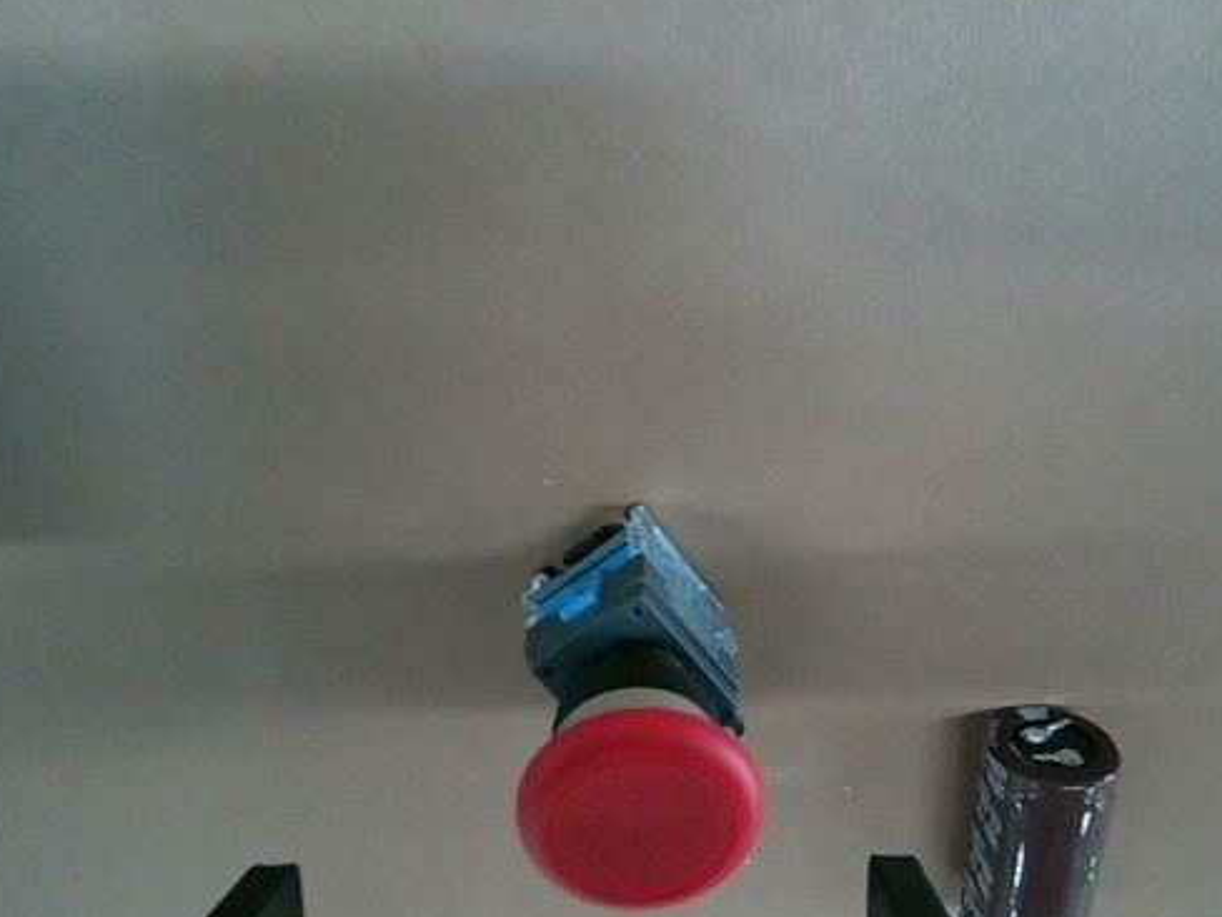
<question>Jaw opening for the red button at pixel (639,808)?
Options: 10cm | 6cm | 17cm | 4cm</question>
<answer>4cm</answer>
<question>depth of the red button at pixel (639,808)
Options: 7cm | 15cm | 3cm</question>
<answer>15cm</answer>
